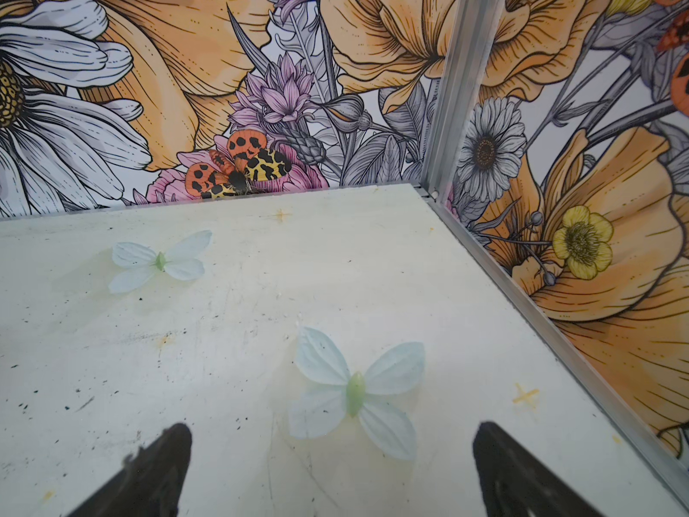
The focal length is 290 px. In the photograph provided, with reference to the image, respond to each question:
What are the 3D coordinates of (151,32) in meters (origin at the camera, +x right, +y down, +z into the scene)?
(-0.207, -0.225, 0.310)

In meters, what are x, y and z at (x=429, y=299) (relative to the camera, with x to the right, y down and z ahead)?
(0.079, 0.037, 0.275)

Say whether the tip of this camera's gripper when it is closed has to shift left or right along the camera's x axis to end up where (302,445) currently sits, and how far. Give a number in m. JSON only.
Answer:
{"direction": "left", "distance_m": 0.022}

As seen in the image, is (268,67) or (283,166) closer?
(268,67)

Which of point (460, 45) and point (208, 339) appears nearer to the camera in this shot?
point (208, 339)

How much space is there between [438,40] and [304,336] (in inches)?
15.19

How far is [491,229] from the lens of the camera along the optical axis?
398mm

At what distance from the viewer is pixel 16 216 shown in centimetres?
37.9

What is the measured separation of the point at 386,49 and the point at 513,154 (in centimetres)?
19.8

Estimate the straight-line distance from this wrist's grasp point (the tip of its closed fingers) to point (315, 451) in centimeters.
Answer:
10.5

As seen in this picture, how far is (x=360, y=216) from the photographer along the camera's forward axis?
1.224 ft

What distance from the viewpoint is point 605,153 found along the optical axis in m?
0.258

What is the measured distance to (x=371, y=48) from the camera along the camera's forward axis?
1.219ft

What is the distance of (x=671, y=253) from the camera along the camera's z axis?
0.729ft

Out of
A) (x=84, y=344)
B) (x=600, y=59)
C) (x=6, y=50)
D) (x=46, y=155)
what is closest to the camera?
(x=84, y=344)

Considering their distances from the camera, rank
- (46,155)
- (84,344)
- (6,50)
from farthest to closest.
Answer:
(46,155), (6,50), (84,344)

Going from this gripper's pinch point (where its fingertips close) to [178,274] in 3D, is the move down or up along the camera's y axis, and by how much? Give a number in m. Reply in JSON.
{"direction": "up", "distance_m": 0.039}

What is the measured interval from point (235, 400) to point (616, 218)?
0.334 metres

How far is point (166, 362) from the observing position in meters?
0.216

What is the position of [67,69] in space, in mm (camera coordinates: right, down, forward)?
(-300, -191, 308)

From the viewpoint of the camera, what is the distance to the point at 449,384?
8.42 inches

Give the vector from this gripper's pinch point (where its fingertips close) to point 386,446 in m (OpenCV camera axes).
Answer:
(0.031, 0.058, 0.089)

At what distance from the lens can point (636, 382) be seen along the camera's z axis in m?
0.250

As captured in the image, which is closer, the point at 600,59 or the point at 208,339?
the point at 208,339

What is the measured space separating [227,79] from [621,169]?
405 millimetres

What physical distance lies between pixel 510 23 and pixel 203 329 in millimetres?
437

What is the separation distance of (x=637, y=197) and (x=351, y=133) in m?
0.317
